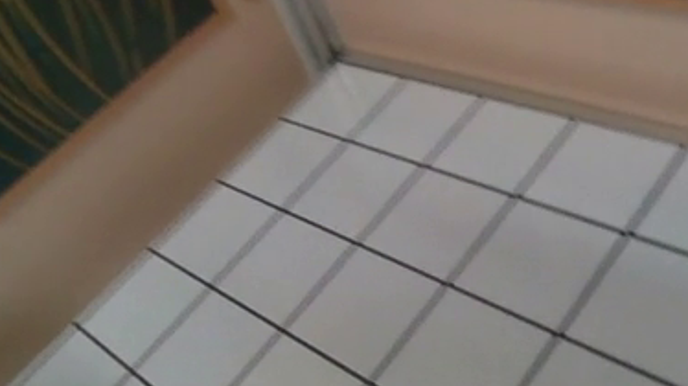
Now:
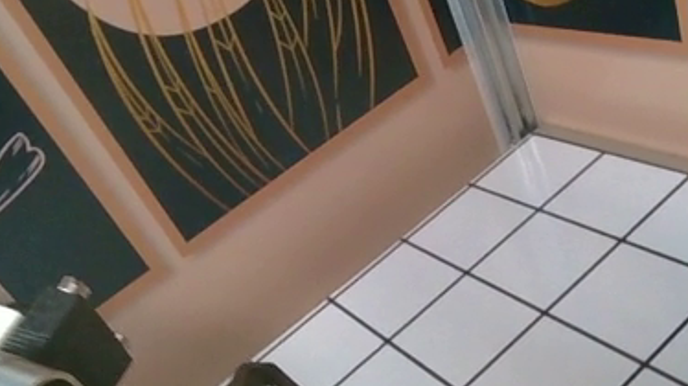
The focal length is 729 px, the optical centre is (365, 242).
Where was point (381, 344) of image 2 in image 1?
[205, 291]
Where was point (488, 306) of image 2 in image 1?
[305, 242]
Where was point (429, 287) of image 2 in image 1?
[248, 228]
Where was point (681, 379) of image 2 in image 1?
[479, 295]
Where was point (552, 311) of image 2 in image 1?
[364, 242]
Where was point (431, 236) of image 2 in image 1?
[246, 175]
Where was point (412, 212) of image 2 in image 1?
[226, 152]
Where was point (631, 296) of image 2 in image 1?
[434, 221]
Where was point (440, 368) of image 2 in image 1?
[263, 308]
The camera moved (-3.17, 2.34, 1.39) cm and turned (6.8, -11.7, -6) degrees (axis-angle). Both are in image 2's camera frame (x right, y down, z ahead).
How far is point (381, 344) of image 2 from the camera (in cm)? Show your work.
Same point in image 1: (205, 291)
Lens distortion: small
Without the rotation = (205, 291) rotated by (-6.8, 11.7, 6) degrees = (346, 368)
Disparity in x = 346 - 381 = -35 px
Pixels from centre = 346 - 365 = -19 px
Depth = (focal length · move right - pixels from centre · move ahead) / disparity = (729 · (-3.17) - (-19) · 1.39) / (-35) = (-2310.93 - (-26.41)) / (-35) = -2284.52 / (-35) = 65.3 cm
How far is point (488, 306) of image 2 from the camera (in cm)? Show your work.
Same point in image 1: (305, 242)
Lens distortion: small
Without the rotation = (305, 242) rotated by (-6.8, 11.7, 6) degrees = (450, 331)
Disparity in x = 450 - 488 = -38 px
Pixels from centre = 450 - 365 = 85 px
Depth = (focal length · move right - pixels from centre · move ahead) / disparity = (729 · (-3.17) - 85 · 1.39) / (-38) = (-2310.93 - 118.15) / (-38) = -2429.08 / (-38) = 63.9 cm
